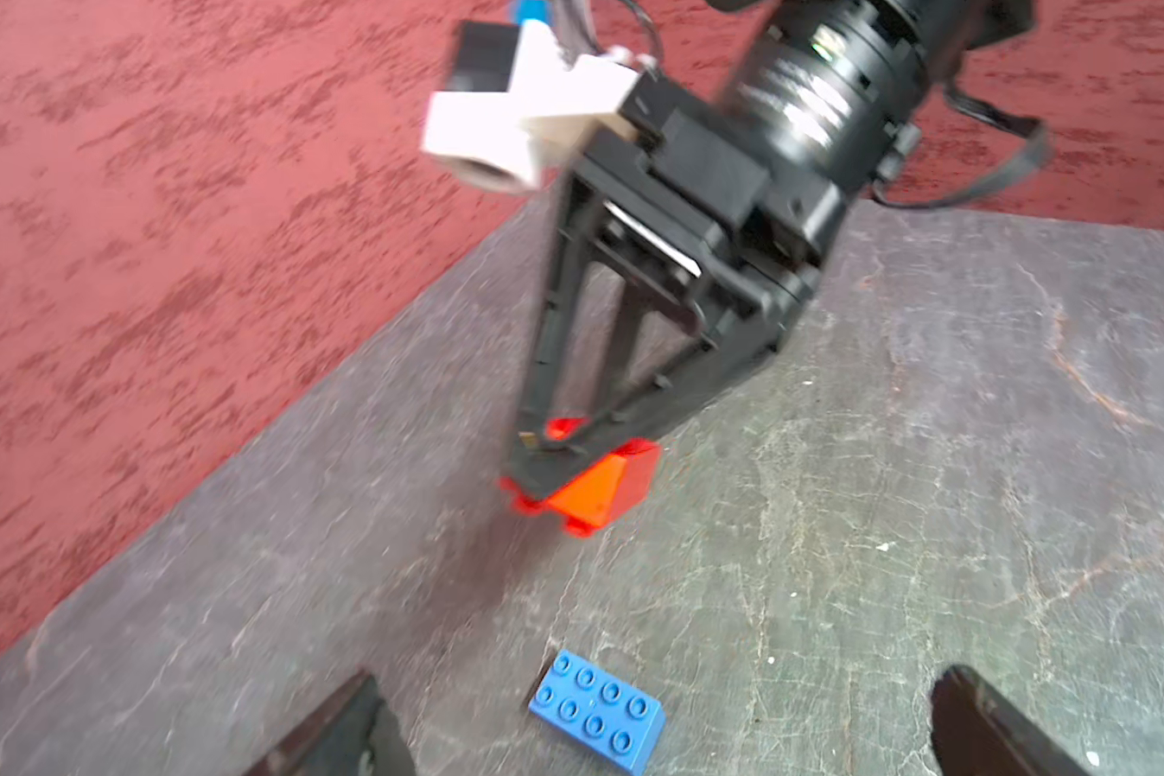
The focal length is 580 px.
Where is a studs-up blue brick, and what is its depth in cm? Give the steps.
Location: (611, 715)
Edge pixels: (544, 680), (655, 745)
Apparent size = sqrt((655 - 544)^2 + (745 - 680)^2) = 129 px
Actual size: about 6.6 cm
Depth = focal length * actual size / apparent size = 580 * 6.6 / 129 = 29.7 cm
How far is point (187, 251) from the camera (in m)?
0.453
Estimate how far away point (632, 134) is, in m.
0.150
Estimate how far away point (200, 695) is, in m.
0.358
